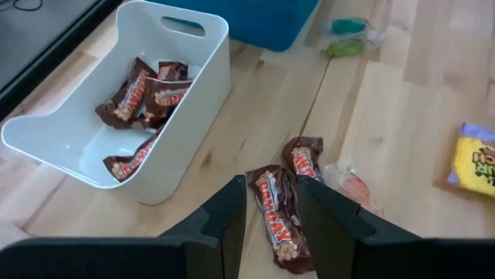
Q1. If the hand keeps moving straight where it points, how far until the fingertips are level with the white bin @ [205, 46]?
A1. 0.215 meters.

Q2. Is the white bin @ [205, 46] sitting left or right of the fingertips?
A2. Left.

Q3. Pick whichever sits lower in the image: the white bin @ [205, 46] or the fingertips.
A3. The fingertips.

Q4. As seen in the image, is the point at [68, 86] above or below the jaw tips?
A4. Above.

